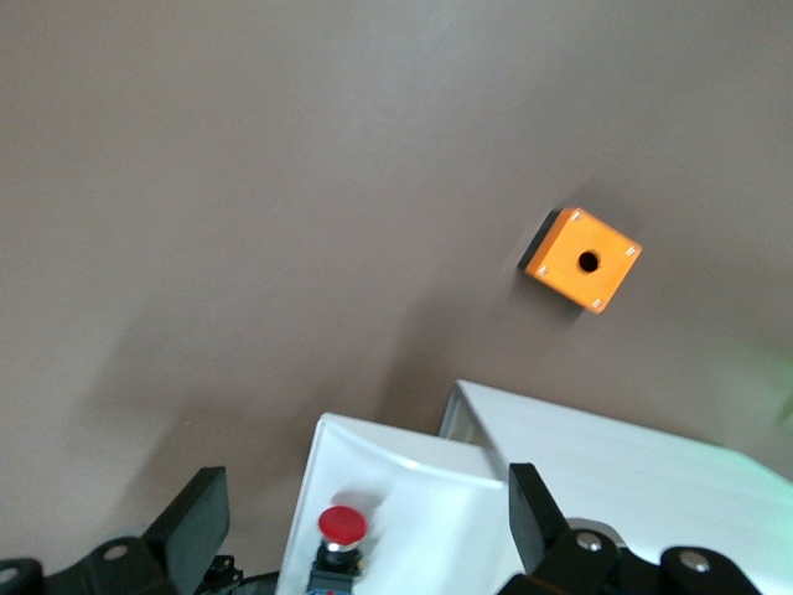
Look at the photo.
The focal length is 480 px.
Q1. Along the approach axis only, how far from the fingertips to the orange box at (584, 257)?
A1. 29.6cm

Q2. Estimate the sideways and vertical offset of the orange box at (584, 257) from the gripper's line of sight.
A2. right by 18.8cm and up by 6.6cm

